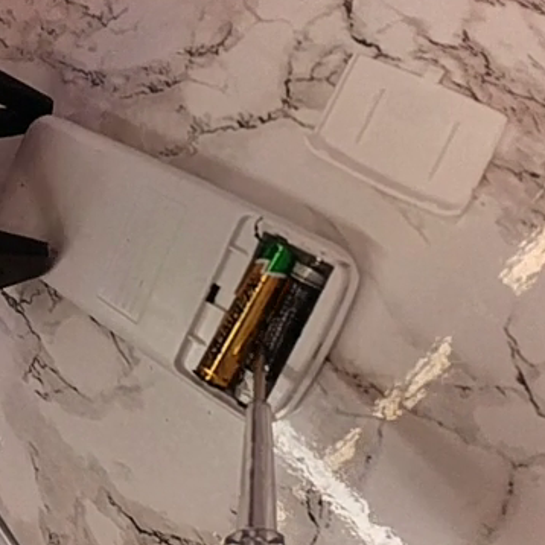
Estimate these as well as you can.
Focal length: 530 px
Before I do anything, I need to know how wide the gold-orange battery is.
around 11 millimetres
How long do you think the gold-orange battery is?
around 43 millimetres
